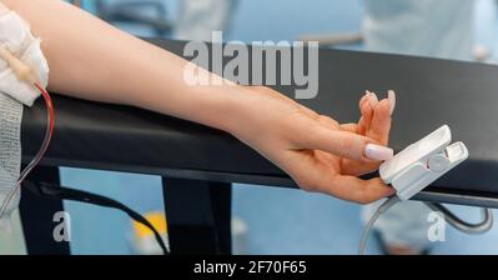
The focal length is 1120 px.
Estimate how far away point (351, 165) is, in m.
0.818
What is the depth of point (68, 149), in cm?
83.4
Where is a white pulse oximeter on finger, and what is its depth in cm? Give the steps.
Pixel: (423, 163)
Endpoints: (386, 183), (462, 143)
Size in the image = √((462 − 386)² + (183 − 143)²) = 86 px
True size ≈ 6.0 cm
Distance = focal length × true size ÷ size in the image = 1120 × 6.0 ÷ 86 = 78.1 cm
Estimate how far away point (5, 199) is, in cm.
84.7
